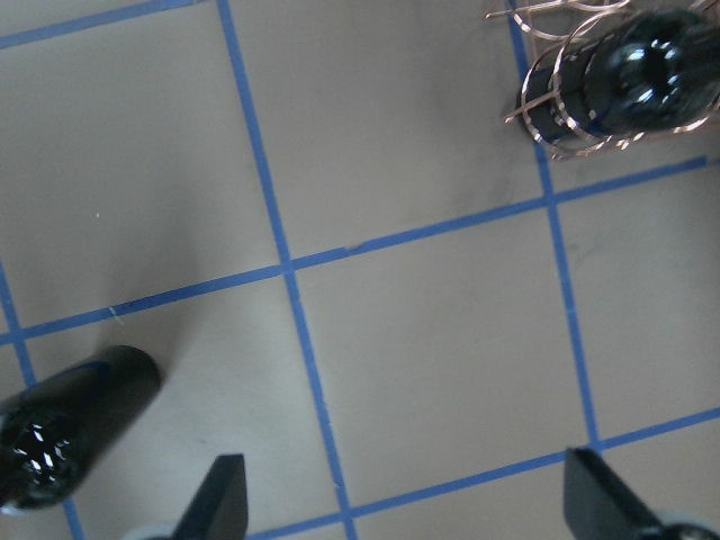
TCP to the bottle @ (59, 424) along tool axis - 5.8 in
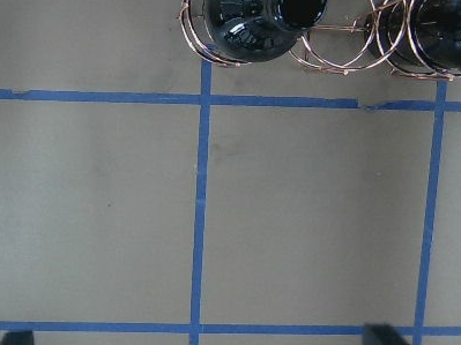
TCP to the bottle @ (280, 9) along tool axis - 4.9 in
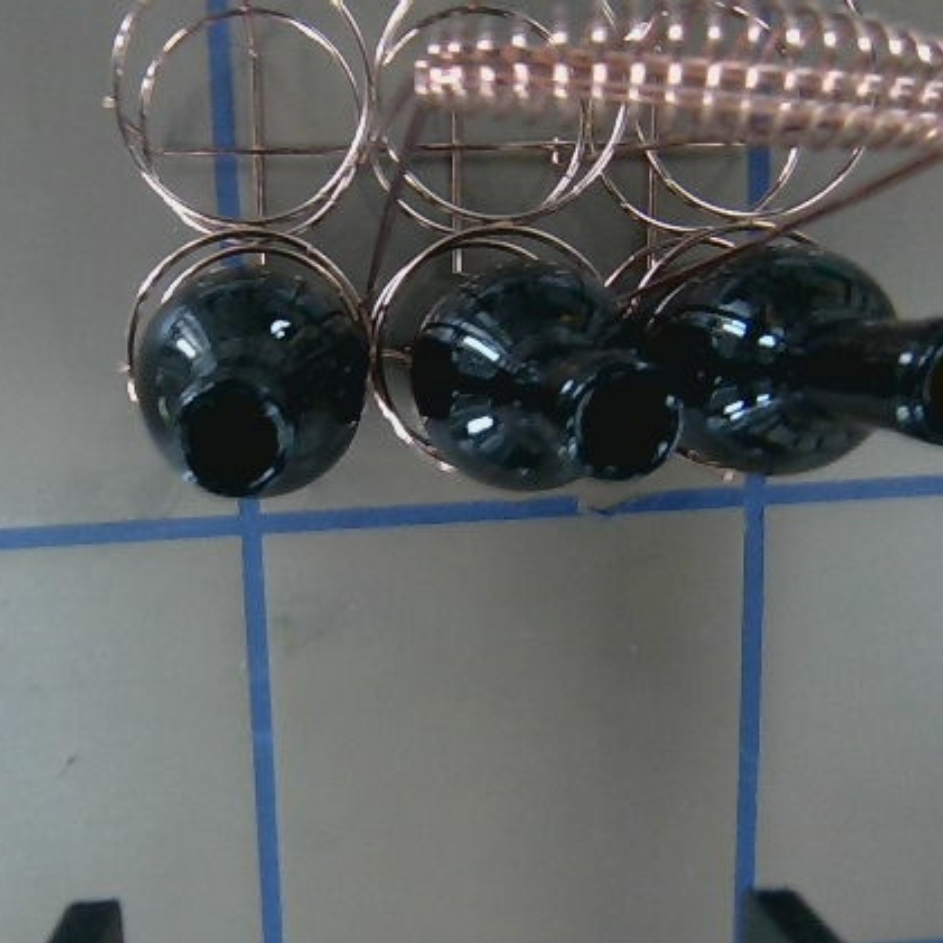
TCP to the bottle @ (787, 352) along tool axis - 5.7 in
